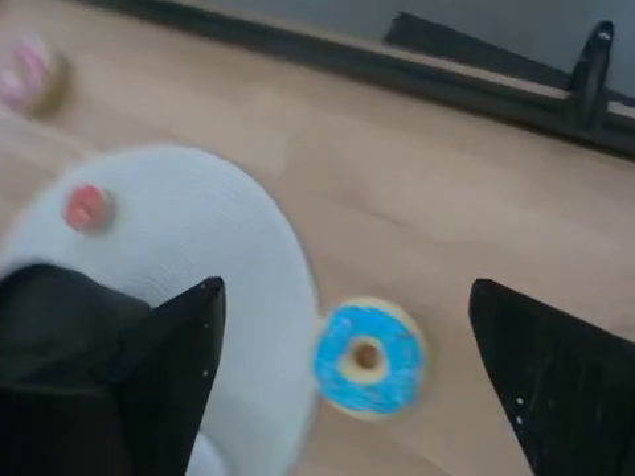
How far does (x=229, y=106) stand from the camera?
40.2cm

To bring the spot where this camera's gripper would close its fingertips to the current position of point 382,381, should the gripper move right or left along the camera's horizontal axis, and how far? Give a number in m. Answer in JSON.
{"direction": "right", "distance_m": 0.036}

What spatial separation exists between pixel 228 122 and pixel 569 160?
0.284 metres

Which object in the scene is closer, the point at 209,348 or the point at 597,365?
the point at 597,365

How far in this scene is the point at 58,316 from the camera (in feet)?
0.980

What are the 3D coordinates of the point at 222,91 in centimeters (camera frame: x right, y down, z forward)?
(-9.1, -14.1, 40.8)

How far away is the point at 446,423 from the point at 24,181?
479mm

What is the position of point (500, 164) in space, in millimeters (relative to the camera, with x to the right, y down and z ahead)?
(136, -55, 320)

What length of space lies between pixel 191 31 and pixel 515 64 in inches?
12.17

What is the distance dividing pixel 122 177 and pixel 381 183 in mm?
254

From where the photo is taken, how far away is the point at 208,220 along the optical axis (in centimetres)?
37.8

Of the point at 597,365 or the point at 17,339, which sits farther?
the point at 17,339

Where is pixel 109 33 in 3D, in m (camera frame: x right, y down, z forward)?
(-0.234, -0.230, 0.469)

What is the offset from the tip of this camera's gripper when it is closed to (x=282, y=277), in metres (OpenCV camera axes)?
(-0.036, 0.013, 0.237)

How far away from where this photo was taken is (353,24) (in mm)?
379

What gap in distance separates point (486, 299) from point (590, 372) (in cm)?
3.2

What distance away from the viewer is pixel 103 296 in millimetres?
313

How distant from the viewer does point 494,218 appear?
12.36 inches

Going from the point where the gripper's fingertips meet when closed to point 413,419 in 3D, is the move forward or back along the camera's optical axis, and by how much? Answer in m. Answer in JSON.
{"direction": "forward", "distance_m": 0.190}

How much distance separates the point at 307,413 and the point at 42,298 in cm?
21.3

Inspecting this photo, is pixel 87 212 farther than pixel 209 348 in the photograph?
Yes

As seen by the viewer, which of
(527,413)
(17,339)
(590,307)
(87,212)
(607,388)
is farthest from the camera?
(87,212)

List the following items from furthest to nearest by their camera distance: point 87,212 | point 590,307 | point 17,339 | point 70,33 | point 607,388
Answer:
point 70,33
point 87,212
point 17,339
point 590,307
point 607,388

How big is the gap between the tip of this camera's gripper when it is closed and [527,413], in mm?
45

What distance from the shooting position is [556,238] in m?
0.299

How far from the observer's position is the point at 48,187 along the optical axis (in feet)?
1.455

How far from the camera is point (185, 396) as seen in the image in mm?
86
